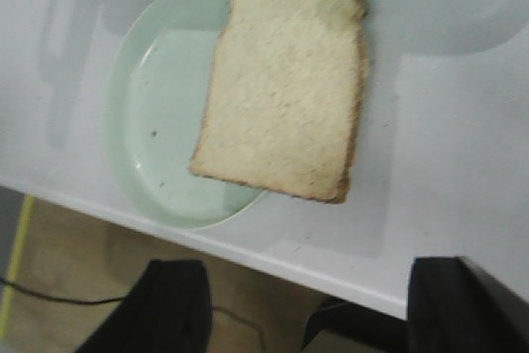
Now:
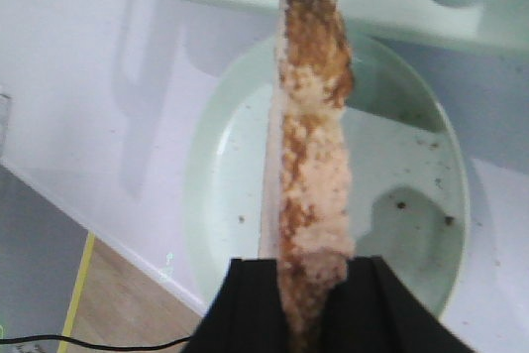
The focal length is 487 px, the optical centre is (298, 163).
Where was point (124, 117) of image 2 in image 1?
[49, 86]
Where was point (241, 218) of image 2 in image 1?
[153, 133]
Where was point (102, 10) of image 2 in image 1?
[27, 5]
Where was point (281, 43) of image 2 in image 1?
moved
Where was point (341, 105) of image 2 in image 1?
moved
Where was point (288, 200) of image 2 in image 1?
moved
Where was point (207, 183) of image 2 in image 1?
[124, 114]
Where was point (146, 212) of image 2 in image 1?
[72, 158]
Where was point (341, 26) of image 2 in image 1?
moved
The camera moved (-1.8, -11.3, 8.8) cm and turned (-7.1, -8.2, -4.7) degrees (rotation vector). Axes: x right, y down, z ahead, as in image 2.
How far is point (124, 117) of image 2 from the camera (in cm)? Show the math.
Same point in image 1: (49, 86)
Lens distortion: small
Corrected for the turn = (49, 86) rotated by (7.1, 8.2, 4.7) degrees = (135, 12)
Parallax in y = 12 - 117 = -105 px
Pixels from centre = 12 - 163 = -151 px
Depth = (focal length · move down - pixels from centre · move ahead) / parallax = (487 · (-11.3) - (-151) · 8.8) / (-105) = (-5503.1 - (-1328.8)) / (-105) = -4174.3 / (-105) = 39.8 cm
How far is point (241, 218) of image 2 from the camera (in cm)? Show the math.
Same point in image 1: (153, 133)
Lens distortion: small
Corrected for the turn = (153, 133) rotated by (7.1, 8.2, 4.7) degrees = (230, 65)
Parallax in y = 65 - 218 = -153 px
Pixels from centre = 65 - 163 = -98 px
Depth = (focal length · move down - pixels from centre · move ahead) / parallax = (487 · (-11.3) - (-98) · 8.8) / (-153) = (-5503.1 - (-862.4)) / (-153) = -4640.7 / (-153) = 30.3 cm
